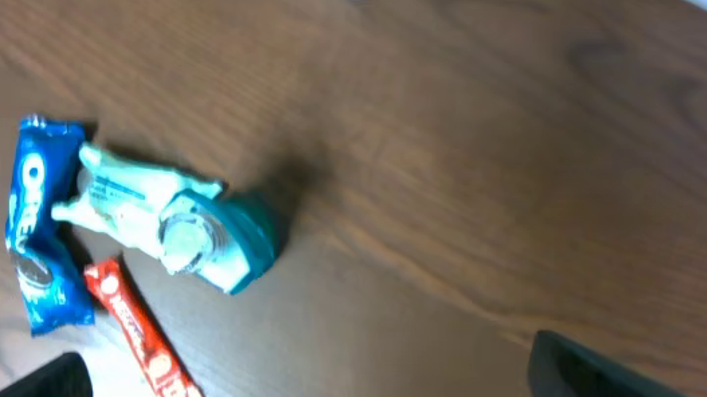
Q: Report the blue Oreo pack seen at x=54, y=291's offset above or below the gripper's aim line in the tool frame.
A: It's 139 mm down in the gripper's frame.
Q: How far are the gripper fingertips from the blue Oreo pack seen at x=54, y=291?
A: I'd put it at 342 mm.
